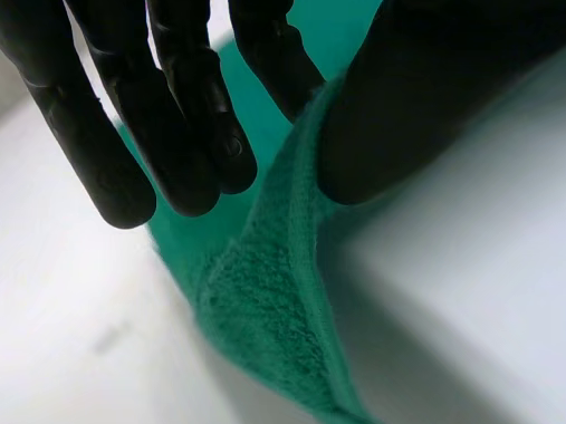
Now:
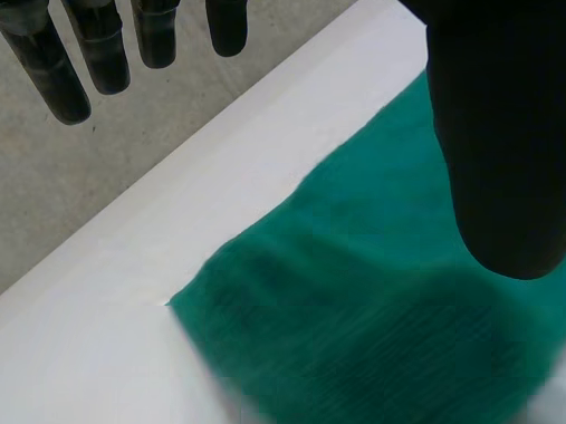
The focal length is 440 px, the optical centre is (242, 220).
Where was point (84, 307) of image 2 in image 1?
[29, 185]
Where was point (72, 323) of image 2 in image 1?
[19, 198]
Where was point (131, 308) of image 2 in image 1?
[72, 184]
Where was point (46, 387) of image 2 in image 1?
[6, 246]
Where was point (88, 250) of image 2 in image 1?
[24, 137]
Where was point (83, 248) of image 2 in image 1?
[17, 134]
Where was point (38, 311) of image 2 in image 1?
out of view
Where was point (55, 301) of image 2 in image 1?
out of view
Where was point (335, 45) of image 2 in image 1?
out of view
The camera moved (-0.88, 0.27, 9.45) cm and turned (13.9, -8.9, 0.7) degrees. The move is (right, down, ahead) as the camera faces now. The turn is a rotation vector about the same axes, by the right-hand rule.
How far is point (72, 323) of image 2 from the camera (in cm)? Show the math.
Match in image 1: (19, 198)
Lens distortion: small
Without the rotation = (19, 198) rotated by (-13.9, 8.9, -0.7) degrees = (97, 306)
Disparity in x = 97 − 72 = 25 px
Pixels from centre = 97 − 242 = -145 px
Depth = (focal length × move right − pixels from centre × move ahead) ÷ disparity = (440 × (-0.88) − (-145) × 9.45) ÷ 25 = (-387.2 − (-1370.25)) ÷ 25 = 983.05 ÷ 25 = 39.3 cm
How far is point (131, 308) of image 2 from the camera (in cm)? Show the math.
Match in image 1: (72, 184)
Lens distortion: small
Without the rotation = (72, 184) rotated by (-13.9, 8.9, -0.7) degrees = (146, 292)
Disparity in y = 292 − 308 = -16 px
Pixels from centre = 292 − 220 = 72 px
Depth = (focal length × move down − pixels from centre × move ahead) ÷ disparity = (440 × 0.27 − 72 × 9.45) ÷ (-16) = (118.8 − 680.4) ÷ (-16) = -561.6 ÷ (-16) = 35.1 cm
